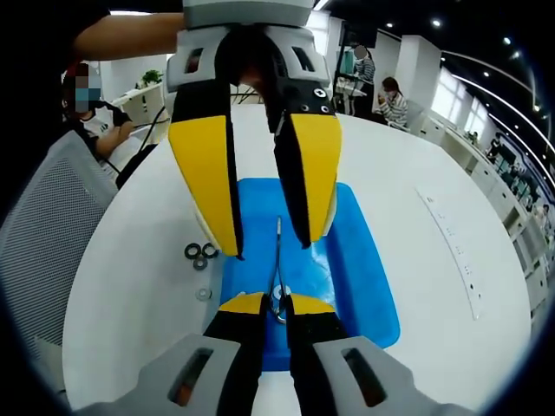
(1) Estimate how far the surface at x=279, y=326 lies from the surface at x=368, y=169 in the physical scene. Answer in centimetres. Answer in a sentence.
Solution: The segment joining the surface at x=368, y=169 and the surface at x=279, y=326 has a length of 32.5 centimetres.
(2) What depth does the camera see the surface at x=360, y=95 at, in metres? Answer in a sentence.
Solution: The camera is separated from the surface at x=360, y=95 by 1.621 metres.
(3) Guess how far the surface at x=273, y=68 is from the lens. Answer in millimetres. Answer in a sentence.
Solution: The surface at x=273, y=68 has a depth from the camera of 67 millimetres.
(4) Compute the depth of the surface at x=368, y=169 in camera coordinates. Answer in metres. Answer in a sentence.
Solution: The z-distance from the camera to the surface at x=368, y=169 is 0.334 metres.
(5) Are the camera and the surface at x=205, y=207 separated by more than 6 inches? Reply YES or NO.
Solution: NO
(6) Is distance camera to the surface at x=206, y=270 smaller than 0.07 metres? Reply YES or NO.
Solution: NO
